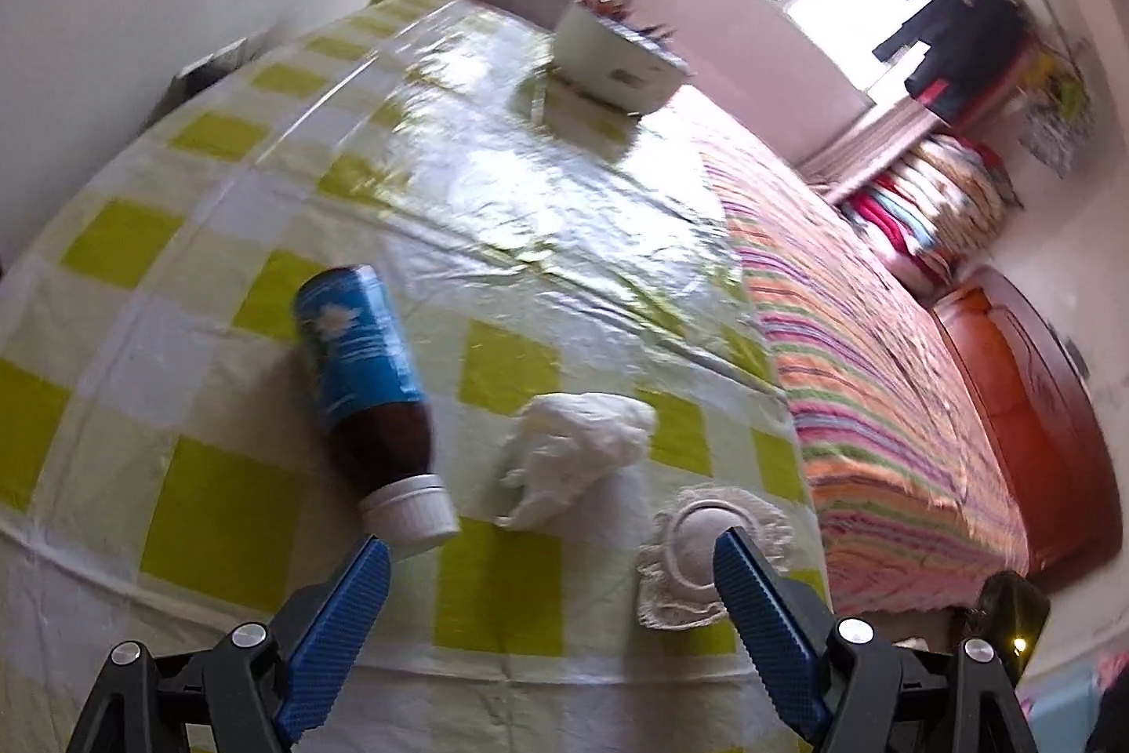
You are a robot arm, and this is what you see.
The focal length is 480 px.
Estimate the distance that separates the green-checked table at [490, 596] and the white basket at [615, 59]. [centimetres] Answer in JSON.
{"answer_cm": 66.6}

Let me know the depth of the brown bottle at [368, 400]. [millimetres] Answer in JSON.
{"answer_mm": 156}

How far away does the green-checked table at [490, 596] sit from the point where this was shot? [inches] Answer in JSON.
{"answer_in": 7.2}

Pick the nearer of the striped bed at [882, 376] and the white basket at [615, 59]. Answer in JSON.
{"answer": "white basket"}

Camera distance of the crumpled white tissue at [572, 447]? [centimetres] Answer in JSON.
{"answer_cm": 20.0}

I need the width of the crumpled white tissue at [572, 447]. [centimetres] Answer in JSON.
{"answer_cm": 4.7}

